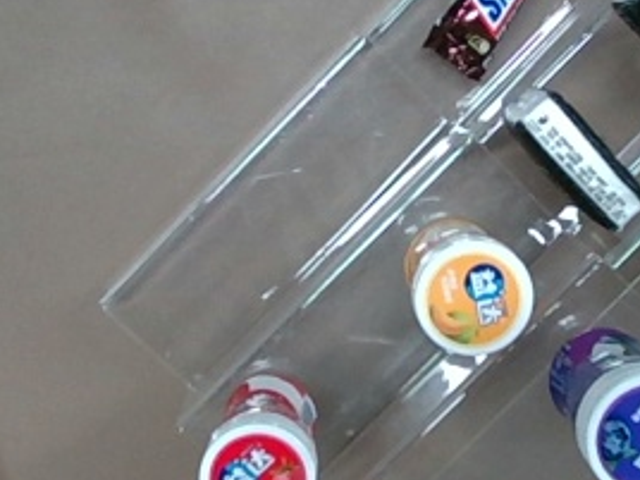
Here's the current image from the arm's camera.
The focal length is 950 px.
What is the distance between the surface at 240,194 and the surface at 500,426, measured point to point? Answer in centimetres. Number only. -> 21.3
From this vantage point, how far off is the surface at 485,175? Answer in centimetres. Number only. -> 56.1
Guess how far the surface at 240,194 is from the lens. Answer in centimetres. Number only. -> 57.3
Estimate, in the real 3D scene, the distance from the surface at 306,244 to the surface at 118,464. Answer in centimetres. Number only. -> 18.2
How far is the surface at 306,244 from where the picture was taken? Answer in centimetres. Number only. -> 57.7
